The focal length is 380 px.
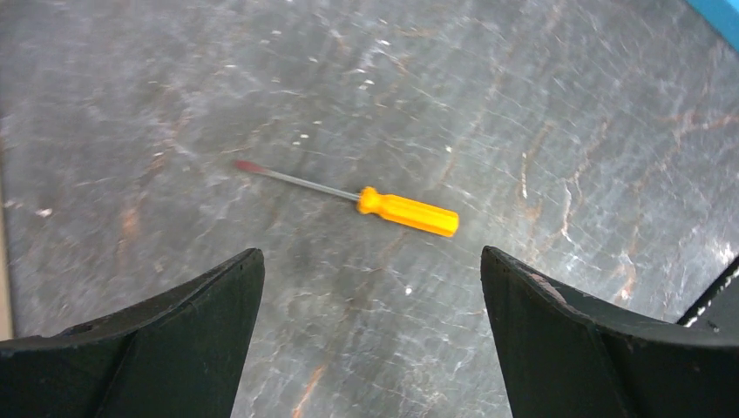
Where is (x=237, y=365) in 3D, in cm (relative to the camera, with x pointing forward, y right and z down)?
(12.1, -4.5, 5.0)

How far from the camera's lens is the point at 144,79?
0.861 feet

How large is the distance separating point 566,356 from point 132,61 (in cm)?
31.0

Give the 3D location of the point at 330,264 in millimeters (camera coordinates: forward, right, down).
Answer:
(266, -32, 38)

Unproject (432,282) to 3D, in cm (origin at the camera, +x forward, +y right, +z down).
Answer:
(27.0, 4.1, 5.2)

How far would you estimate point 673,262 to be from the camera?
0.917ft

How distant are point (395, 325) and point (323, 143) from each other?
0.139 meters

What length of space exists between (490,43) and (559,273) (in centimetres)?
17.8

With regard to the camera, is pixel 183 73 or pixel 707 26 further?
pixel 707 26

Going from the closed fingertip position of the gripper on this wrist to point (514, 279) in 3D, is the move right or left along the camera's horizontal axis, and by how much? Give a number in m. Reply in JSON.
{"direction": "right", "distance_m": 0.043}

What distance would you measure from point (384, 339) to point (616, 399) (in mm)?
212

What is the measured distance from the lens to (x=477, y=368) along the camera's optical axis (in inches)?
10.61

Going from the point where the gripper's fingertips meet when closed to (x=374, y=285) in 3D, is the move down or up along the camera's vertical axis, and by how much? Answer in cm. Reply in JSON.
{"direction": "down", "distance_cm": 3.5}

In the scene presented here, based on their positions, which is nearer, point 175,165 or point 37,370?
point 37,370

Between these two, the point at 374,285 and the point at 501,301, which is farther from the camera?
the point at 374,285

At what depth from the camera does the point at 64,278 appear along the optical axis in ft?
0.838

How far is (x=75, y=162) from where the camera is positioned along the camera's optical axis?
0.258 metres

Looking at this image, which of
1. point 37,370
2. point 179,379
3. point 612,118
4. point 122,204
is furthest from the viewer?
point 612,118

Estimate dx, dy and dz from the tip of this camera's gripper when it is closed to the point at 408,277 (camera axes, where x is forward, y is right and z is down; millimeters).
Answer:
(120, 25, 29)

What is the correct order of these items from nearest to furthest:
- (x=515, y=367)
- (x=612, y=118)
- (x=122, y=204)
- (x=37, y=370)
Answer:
1. (x=37, y=370)
2. (x=515, y=367)
3. (x=122, y=204)
4. (x=612, y=118)

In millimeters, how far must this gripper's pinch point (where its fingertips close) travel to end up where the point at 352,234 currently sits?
119

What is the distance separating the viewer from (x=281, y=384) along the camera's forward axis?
0.859ft

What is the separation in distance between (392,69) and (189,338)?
0.233m

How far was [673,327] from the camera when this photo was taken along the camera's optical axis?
0.076 m

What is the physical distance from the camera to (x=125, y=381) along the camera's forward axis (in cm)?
6.7

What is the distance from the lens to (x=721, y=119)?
28.5cm

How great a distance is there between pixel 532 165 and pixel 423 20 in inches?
5.23
